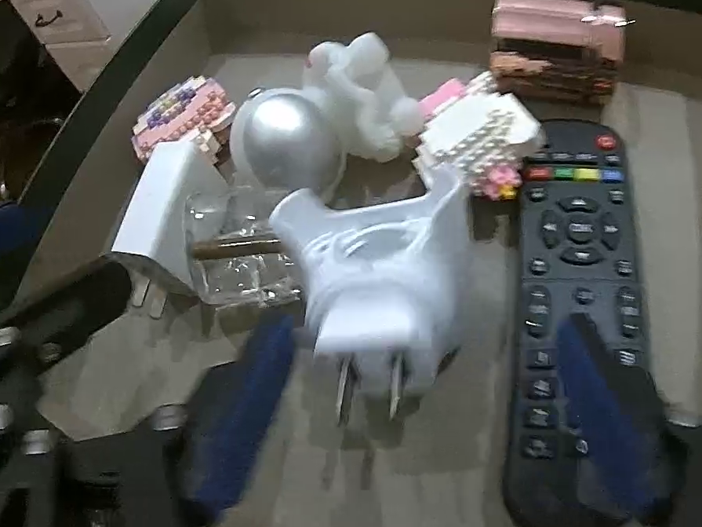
Assuming the pink case at <558, 38> stays put, should the white plug adapter be carried down or up in the picture to reach it? Return JSON.
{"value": "up"}
Would you say the silver ball is narrower than 0.91 inches? Return JSON.
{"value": false}
which direction does the white plug adapter need to be dragged to reach the pink case at <558, 38>, right or left? Return JSON.
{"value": "right"}
I need the silver ball at the remote. Do I move it left or right in the picture? Return JSON.
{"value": "right"}
Does the remote need to move down or up in the image so that it reaches the silver ball? Return JSON.
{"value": "up"}
